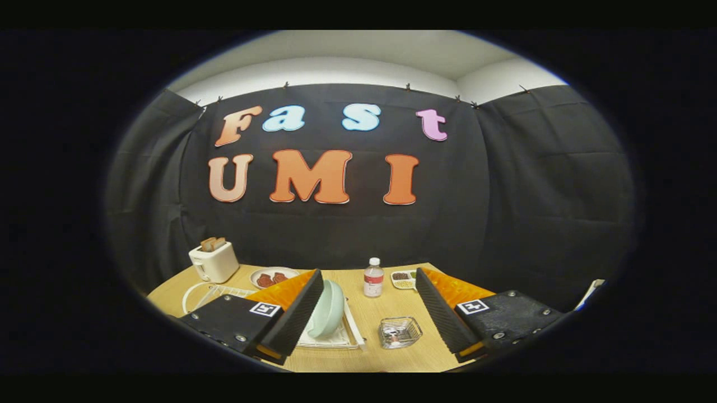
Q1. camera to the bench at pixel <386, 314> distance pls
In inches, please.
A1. 18.2in, roughly.

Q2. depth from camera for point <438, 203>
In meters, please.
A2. I'd say 0.833m.

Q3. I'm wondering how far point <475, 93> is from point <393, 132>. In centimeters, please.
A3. Close to 86.4cm.

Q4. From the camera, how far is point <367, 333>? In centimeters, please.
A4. The depth is 36.9cm.

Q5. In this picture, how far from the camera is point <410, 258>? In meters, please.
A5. I'd say 0.839m.

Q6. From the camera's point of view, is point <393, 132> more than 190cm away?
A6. No

